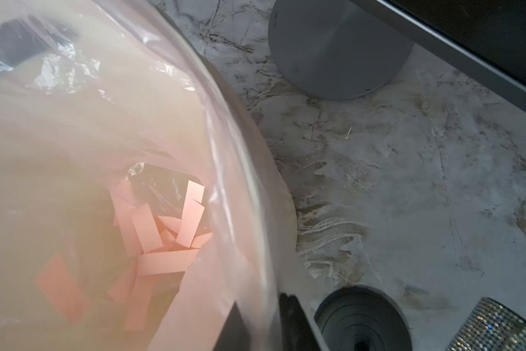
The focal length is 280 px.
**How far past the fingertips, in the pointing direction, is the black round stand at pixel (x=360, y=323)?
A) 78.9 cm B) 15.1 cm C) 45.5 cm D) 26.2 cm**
B) 15.1 cm

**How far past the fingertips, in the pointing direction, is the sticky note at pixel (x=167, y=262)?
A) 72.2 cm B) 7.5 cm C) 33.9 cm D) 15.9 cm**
D) 15.9 cm

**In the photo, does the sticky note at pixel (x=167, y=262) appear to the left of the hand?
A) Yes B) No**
A) Yes

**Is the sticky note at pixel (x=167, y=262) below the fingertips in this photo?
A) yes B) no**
B) no

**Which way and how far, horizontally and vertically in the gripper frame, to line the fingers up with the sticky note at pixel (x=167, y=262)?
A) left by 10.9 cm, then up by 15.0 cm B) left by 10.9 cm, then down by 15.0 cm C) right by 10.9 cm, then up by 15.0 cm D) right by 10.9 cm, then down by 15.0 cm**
B) left by 10.9 cm, then down by 15.0 cm

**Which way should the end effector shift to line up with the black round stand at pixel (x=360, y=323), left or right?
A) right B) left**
A) right

